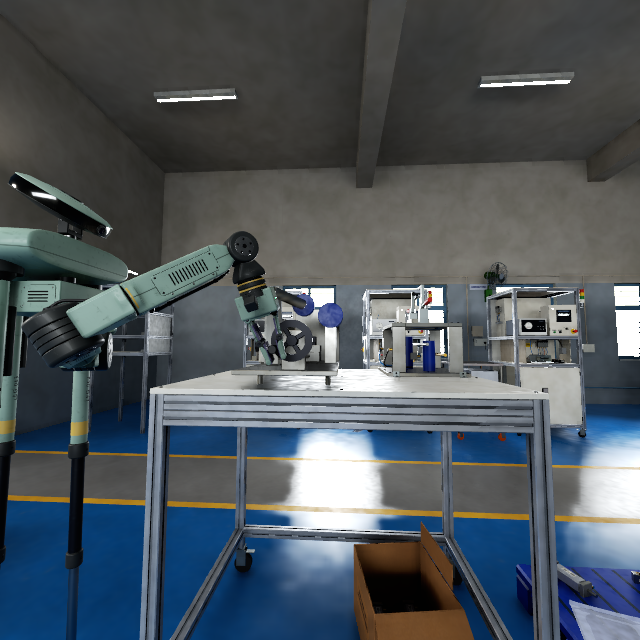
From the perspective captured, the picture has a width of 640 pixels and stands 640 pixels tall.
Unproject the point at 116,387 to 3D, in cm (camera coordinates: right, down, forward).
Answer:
(-340.3, 112.9, 559.4)

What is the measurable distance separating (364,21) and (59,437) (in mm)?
5836

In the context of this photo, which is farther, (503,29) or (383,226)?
(383,226)

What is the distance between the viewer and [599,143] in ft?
19.75

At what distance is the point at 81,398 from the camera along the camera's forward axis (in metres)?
1.03

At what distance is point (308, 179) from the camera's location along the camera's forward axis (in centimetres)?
689.5

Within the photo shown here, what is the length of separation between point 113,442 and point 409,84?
19.292 feet

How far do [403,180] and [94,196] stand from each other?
546.8cm

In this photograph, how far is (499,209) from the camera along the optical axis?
6585 millimetres

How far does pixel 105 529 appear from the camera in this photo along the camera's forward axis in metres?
1.91

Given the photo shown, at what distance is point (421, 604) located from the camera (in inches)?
53.23

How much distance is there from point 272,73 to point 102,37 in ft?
6.62

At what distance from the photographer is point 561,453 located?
3307mm

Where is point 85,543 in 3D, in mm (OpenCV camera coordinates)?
(-1245, 1187, 1776)

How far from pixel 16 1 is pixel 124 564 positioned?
548.2cm

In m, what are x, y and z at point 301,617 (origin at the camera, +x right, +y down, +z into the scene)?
(-0.072, 1.155, 1.299)

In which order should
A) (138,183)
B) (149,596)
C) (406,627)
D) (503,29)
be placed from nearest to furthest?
1. (149,596)
2. (406,627)
3. (503,29)
4. (138,183)

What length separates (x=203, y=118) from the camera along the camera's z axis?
540.1 centimetres

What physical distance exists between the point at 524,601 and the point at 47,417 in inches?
205.59

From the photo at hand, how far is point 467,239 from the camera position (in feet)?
21.60

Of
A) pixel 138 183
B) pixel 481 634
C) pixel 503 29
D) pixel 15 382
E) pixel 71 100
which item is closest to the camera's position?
pixel 15 382

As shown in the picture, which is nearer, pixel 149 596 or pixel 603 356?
pixel 149 596
